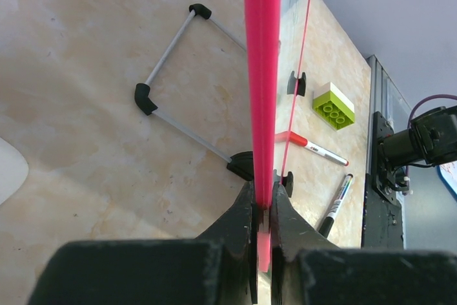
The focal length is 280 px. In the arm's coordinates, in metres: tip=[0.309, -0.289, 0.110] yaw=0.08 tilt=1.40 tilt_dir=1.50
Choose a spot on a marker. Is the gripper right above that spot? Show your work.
Marker: pixel (328, 221)
Where the gripper would land: (178, 225)
Error right in the picture ≈ 0.188 m
Error up in the picture ≈ 0.033 m
Picture right, in the arm's axes = (cos(yaw), sin(yaw)) = (cos(0.08), sin(0.08)) = (0.997, 0.080)
Picture up, in the arm's axes = (-sin(yaw), cos(yaw)) = (-0.080, 0.997)
Move = error right * picture right + error up * picture up = 0.188 * (0.997, 0.080) + 0.033 * (-0.080, 0.997) = (0.185, 0.048) m
New position = tip + move = (0.309, -0.289) + (0.185, 0.048) = (0.494, -0.241) m
Distance to move = sqrt(0.185^2 + 0.048^2) = 0.191 m
Lined up (within 0.02 m)? 0.191 >= 0.02, so no
